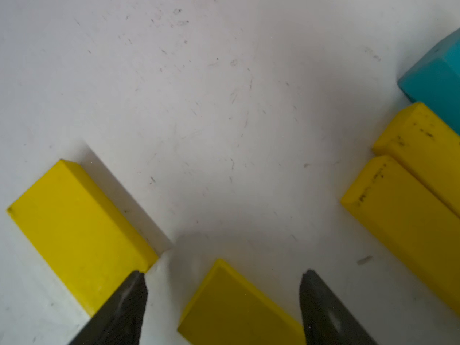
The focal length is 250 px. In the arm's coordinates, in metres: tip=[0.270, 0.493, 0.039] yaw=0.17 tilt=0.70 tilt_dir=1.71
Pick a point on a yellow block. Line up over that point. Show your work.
Yellow block: at (239, 317)
Going straight down, the gripper lands at: (223, 277)
Error right in the picture ≈ 0.007 m
Error up in the picture ≈ -0.014 m
Picture right, in the arm's axes = (cos(yaw), sin(yaw)) = (cos(0.17), sin(0.17)) = (0.986, 0.169)
Picture up, in the arm's axes = (-sin(yaw), cos(yaw)) = (-0.169, 0.986)
Move = error right × picture right + error up × picture up = 0.007 × (0.986, 0.169) + (-0.014) × (-0.169, 0.986) = (0.009, -0.013) m
Goal = tip + move = (0.270, 0.493) + (0.009, -0.013) = (0.279, 0.480) m
Length of the move = √(0.009² + (-0.013)²) = 0.016 m
Lined up to begin with (within 0.02 m)? 0.016 < 0.02, so yes
